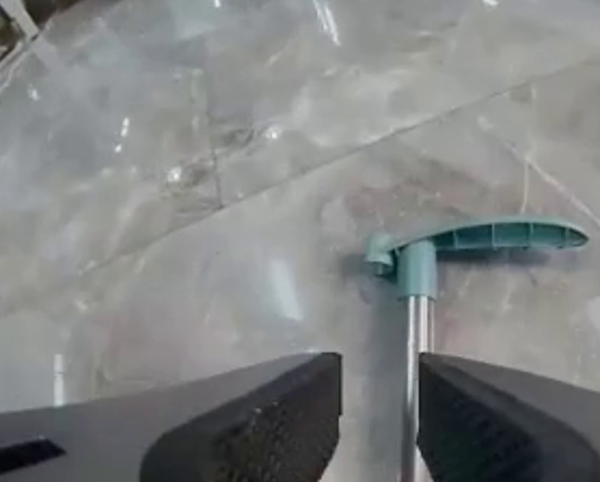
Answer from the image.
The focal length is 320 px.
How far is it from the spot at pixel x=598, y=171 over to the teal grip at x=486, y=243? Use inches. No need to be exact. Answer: 5 inches.
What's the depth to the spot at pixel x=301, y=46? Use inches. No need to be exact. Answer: 14 inches.
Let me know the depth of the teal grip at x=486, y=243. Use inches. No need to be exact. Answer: 6 inches.
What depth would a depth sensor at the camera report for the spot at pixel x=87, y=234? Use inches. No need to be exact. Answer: 12 inches.
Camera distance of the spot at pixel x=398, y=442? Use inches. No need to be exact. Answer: 6 inches.
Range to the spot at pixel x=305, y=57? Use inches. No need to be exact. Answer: 14 inches.
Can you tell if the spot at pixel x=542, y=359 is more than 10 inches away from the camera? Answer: No.
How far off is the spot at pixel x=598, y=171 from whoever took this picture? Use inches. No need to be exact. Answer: 7 inches.
